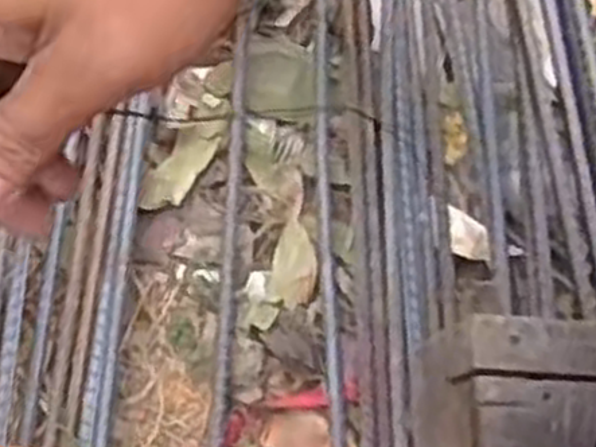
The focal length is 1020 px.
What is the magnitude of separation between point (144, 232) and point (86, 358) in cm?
10.3

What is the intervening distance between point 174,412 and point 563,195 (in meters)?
0.30

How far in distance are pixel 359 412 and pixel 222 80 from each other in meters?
0.25

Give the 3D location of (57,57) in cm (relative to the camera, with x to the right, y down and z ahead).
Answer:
(-6.3, -4.3, 26.0)

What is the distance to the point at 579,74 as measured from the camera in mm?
765

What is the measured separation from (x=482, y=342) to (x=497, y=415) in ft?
0.12

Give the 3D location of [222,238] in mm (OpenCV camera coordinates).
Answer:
(-54, 10, 722)

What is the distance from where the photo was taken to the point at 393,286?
2.317 ft

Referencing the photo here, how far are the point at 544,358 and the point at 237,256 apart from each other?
22.4 centimetres

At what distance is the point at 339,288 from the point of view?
2.331ft

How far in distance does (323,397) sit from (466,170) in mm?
187

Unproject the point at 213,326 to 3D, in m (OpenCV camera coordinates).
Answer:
(-0.059, 0.068, 0.699)

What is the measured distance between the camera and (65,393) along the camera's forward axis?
66.1 cm

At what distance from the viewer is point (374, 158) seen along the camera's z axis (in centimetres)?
72.6

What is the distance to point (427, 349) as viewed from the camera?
0.66 metres

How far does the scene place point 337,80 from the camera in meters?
0.77

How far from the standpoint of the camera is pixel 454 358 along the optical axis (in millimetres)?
607

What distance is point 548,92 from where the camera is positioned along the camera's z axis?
29.88 inches
